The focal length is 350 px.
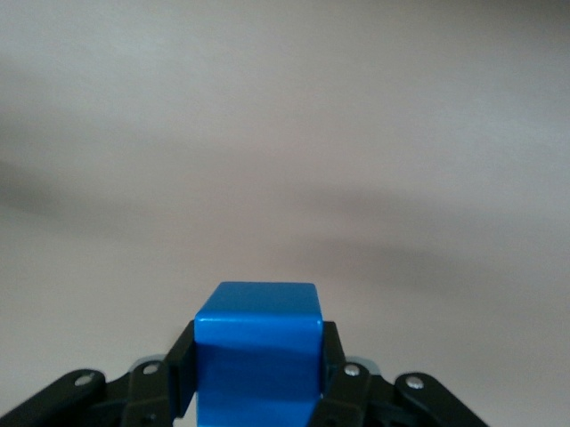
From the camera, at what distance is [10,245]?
48.6 cm

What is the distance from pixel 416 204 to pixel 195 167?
0.305m

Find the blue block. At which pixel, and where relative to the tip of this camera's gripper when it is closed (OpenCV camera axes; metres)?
(258, 348), offset (0.000, -0.009, -0.034)

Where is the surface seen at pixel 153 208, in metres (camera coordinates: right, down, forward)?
(-0.184, -0.009, 0.473)

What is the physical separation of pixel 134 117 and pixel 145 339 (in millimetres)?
331

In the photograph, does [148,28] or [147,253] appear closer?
[148,28]

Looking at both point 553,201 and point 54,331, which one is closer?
point 553,201

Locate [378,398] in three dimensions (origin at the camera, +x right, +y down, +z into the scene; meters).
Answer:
(0.029, 0.058, 0.108)

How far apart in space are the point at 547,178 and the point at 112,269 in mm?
624

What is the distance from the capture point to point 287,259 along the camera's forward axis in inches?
19.50

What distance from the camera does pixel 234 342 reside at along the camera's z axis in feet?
0.425

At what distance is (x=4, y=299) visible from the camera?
50.8 cm

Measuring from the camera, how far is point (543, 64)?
1.404ft

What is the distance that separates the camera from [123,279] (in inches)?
19.76

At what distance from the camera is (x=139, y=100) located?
435 mm

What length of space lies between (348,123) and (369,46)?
9.4 cm

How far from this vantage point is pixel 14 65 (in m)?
0.422

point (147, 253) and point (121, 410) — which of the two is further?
point (147, 253)
